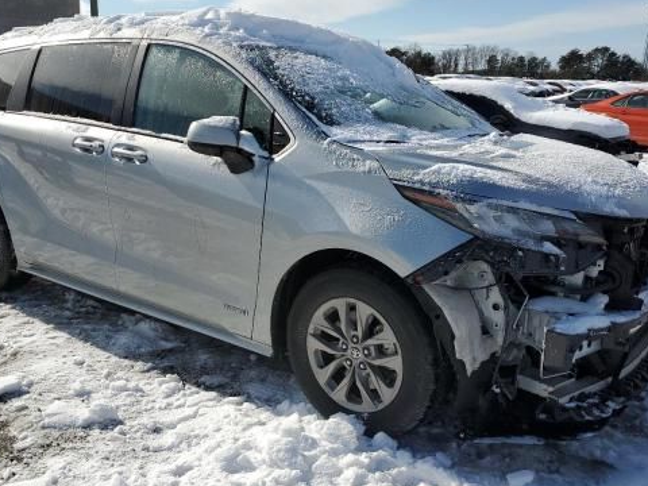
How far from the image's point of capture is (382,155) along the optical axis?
294cm

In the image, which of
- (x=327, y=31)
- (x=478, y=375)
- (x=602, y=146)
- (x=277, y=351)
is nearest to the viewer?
(x=478, y=375)

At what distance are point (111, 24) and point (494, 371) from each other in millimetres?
3095

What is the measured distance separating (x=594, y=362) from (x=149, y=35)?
2893mm

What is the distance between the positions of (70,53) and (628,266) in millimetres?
3447

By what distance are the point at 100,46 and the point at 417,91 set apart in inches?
77.8

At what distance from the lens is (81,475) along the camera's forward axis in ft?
9.00

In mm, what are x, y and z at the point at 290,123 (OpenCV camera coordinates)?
(-157, -565, 3158)

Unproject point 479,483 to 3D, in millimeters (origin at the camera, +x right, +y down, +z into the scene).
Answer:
(655, 1013, 2809)

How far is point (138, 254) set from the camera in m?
3.70

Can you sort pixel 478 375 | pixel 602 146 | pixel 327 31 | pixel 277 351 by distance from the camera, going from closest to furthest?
pixel 478 375, pixel 277 351, pixel 327 31, pixel 602 146

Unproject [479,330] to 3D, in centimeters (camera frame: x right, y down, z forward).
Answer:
(63, 35, 271)

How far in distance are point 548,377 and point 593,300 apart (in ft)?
1.20

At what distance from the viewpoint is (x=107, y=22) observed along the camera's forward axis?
421cm

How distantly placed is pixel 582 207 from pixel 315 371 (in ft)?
4.57

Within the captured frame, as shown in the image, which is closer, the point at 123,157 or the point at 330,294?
the point at 330,294

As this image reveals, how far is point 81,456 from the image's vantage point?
2.88 meters

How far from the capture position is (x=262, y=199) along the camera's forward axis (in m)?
3.14

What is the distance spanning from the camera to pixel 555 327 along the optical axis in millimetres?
2591

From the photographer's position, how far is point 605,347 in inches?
107

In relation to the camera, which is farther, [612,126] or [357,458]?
[612,126]

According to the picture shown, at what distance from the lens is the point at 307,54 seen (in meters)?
3.71
